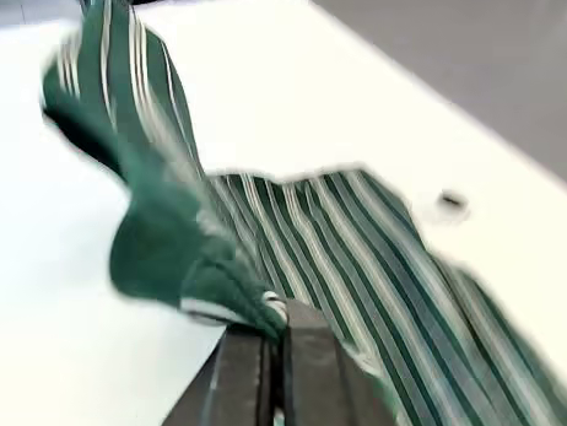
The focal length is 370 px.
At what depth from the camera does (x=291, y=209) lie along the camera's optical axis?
0.377 metres

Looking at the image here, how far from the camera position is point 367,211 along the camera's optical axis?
37.3 cm

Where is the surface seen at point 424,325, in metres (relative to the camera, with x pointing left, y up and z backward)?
(-0.104, -0.083, -0.265)

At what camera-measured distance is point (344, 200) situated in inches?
15.21

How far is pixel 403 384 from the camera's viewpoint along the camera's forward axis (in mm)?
238

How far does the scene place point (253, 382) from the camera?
6.1 centimetres

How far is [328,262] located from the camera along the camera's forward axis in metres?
0.308

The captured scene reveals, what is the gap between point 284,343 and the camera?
70mm

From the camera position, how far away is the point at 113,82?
13.3 centimetres

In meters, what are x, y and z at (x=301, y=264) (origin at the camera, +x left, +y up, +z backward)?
(-0.014, -0.042, -0.300)

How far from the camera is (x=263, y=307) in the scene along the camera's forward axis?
0.246 feet

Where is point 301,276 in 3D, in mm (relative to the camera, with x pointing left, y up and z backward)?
(-14, -50, -286)
